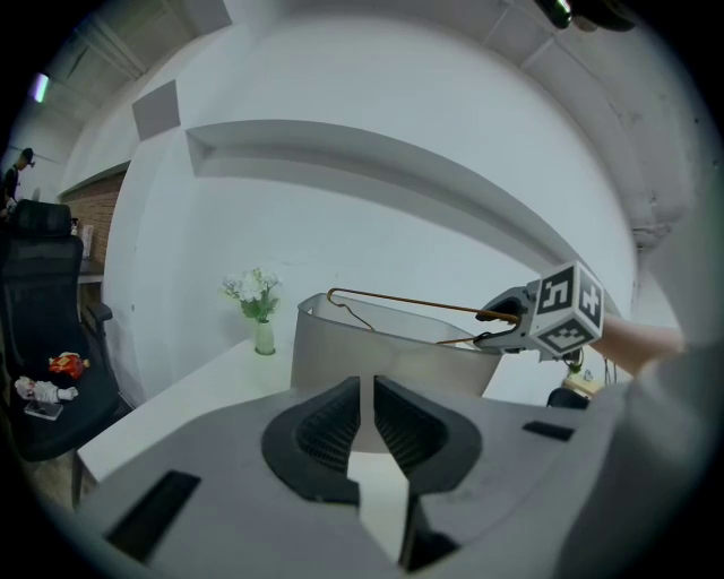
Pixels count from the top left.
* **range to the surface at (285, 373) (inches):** 16
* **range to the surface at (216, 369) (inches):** 12
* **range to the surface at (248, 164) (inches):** 20
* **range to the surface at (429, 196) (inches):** 22
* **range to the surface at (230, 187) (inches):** 20
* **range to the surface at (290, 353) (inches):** 20
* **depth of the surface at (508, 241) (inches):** 24
